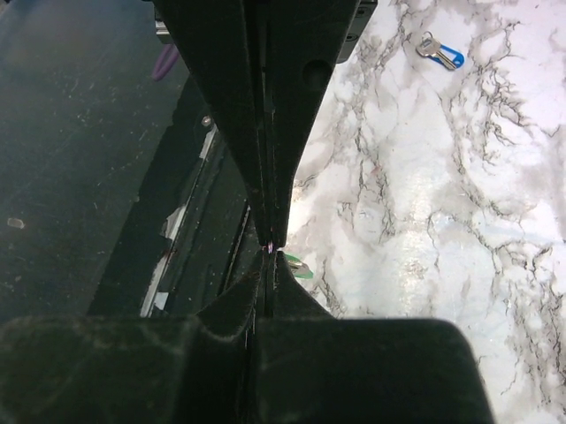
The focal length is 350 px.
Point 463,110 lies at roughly 14.2 inches from the camera.
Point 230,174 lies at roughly 14.7 inches from the camera.
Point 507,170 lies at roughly 12.9 inches from the camera.
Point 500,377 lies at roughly 10.3 inches from the camera.
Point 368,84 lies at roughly 15.5 inches from the camera.
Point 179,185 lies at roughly 14.8 inches from the camera.
